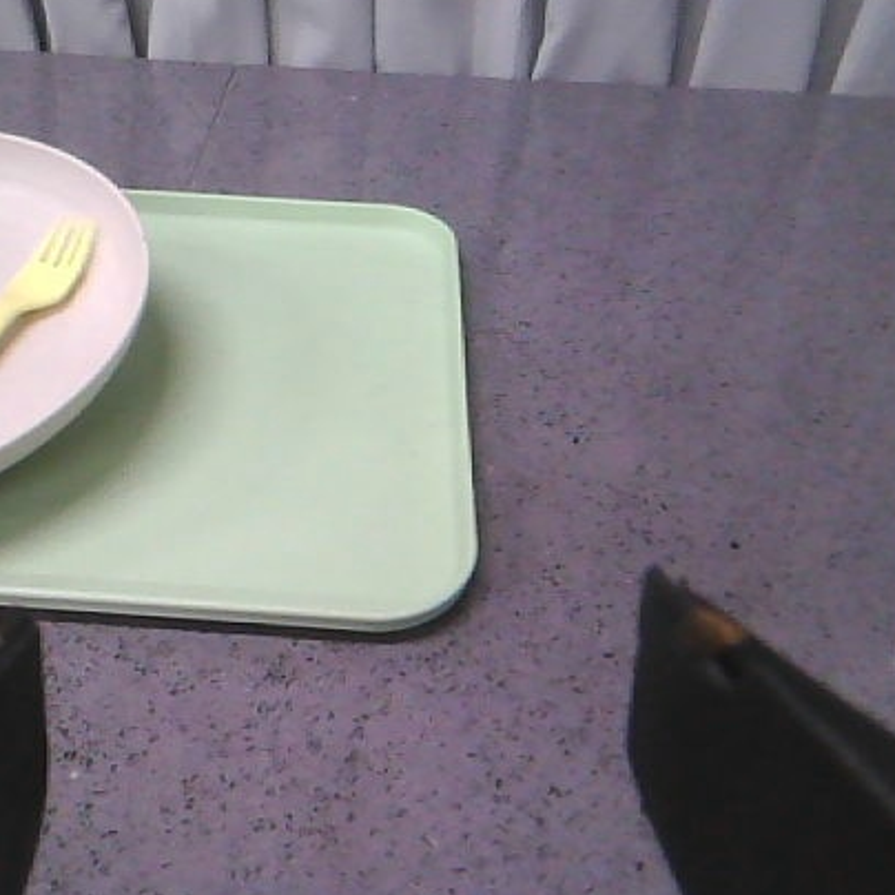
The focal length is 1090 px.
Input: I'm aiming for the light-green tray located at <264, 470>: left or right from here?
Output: left
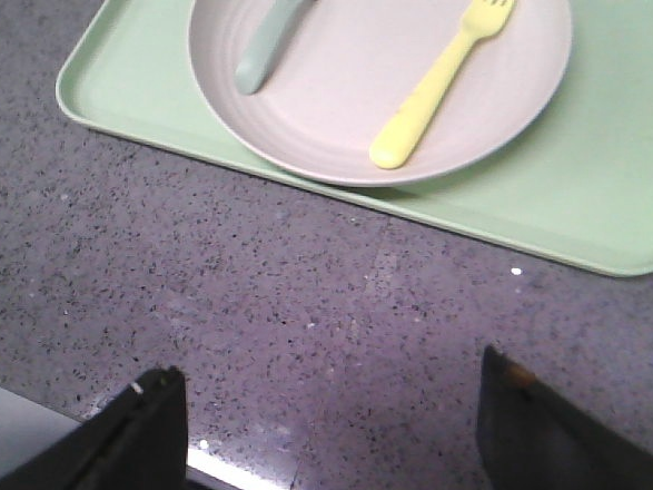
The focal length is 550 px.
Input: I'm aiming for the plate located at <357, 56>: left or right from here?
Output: right
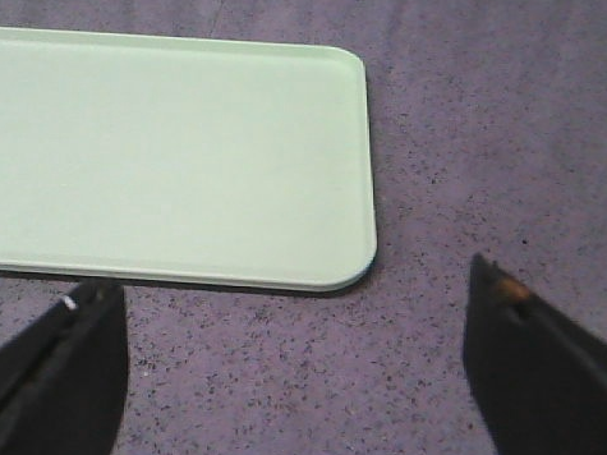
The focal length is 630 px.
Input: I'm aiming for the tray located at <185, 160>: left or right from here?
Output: left
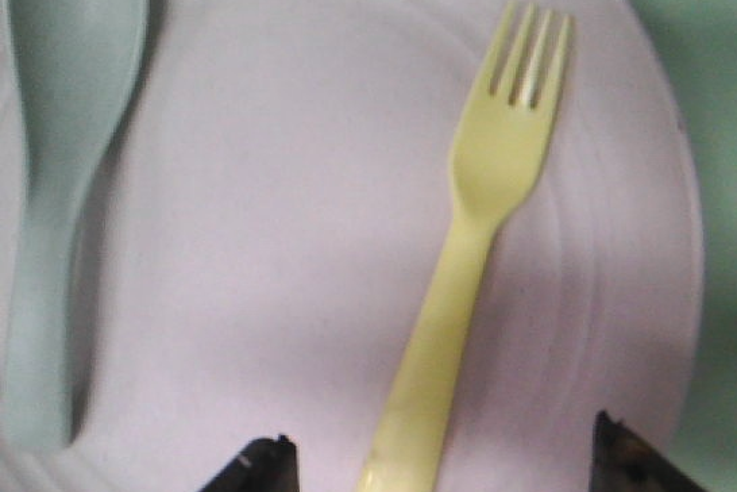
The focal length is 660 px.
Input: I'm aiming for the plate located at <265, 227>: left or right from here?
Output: left
